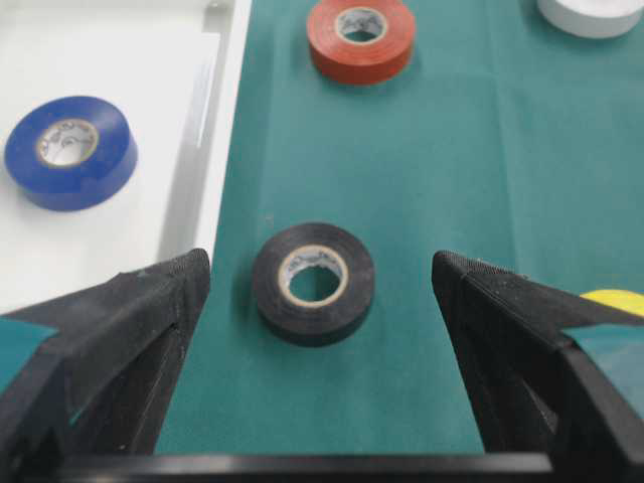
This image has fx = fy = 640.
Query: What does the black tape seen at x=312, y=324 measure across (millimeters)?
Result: 63 millimeters.
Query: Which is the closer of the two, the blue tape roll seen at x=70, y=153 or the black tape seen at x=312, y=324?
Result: The black tape.
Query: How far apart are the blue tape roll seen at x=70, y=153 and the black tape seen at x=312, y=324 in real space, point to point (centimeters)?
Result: 19.7 centimeters.
